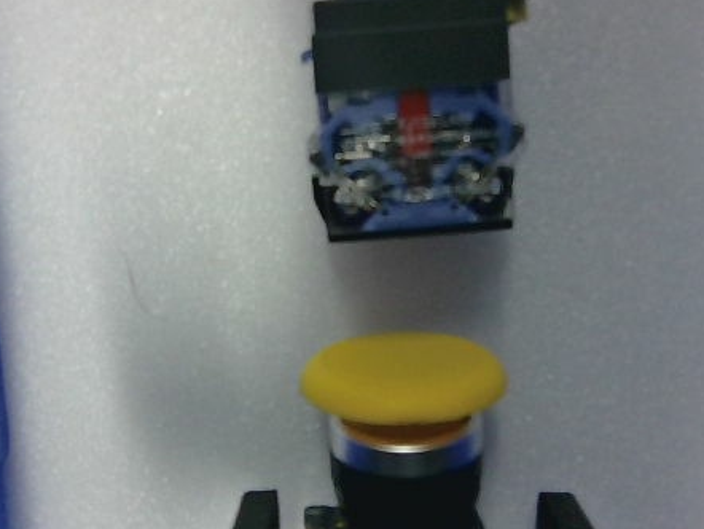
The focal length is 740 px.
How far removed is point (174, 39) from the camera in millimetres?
148

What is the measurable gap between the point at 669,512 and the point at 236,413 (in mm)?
100

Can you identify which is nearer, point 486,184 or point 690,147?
point 486,184

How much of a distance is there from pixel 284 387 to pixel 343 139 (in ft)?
0.20

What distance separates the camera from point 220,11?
0.484 feet

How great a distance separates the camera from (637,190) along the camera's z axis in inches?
6.07

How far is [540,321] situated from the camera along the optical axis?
0.522 ft

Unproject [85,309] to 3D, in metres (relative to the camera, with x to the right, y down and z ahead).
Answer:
(-0.057, 0.010, 0.158)

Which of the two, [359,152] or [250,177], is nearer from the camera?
[359,152]

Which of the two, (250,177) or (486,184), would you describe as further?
(250,177)

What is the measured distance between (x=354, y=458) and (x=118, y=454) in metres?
0.06

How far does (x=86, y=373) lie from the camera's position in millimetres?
160

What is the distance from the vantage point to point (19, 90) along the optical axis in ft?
0.49

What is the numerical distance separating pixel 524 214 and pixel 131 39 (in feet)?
0.29

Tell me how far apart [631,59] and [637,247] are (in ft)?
0.13

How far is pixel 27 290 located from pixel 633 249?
0.421 feet

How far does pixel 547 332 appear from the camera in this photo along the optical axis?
0.16 meters

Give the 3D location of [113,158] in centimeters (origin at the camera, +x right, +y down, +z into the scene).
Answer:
(-4.9, -2.2, 15.2)

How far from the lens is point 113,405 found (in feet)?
0.53

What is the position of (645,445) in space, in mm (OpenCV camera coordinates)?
(65, 40, 163)

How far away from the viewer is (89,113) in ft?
0.49
